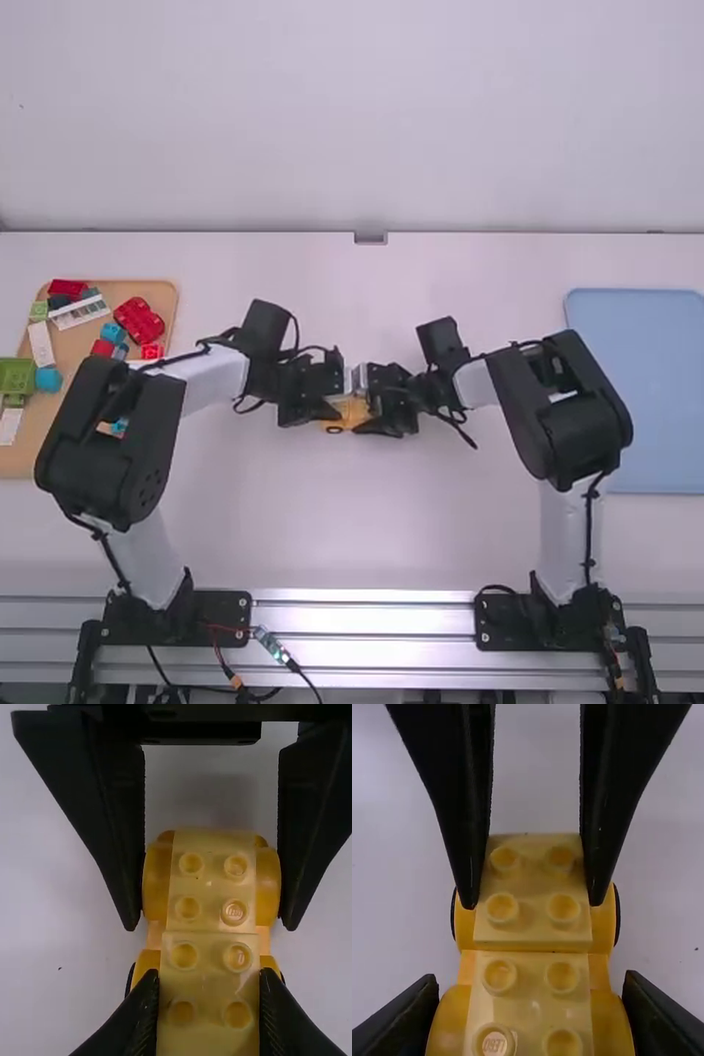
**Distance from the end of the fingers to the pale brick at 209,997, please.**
roughly 7 millimetres

